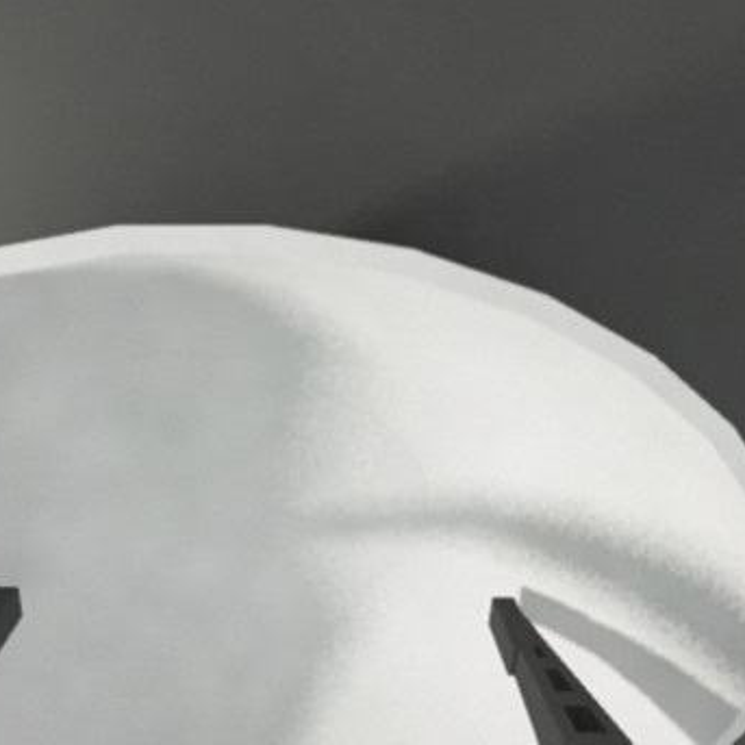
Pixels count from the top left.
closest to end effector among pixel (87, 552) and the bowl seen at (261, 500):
the bowl
